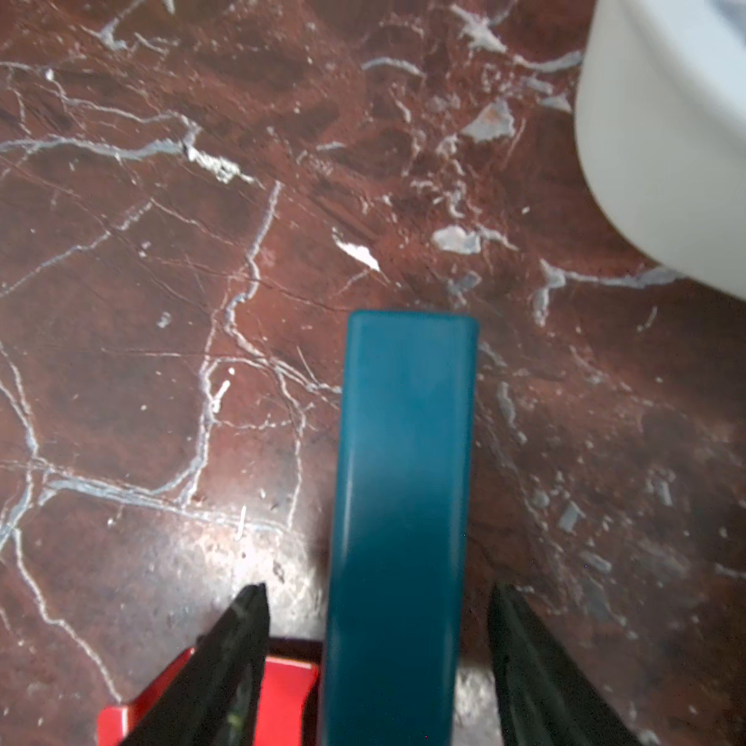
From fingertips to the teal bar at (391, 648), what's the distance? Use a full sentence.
From the fingertips, the distance to the teal bar at (391, 648) comes to 1.4 centimetres.
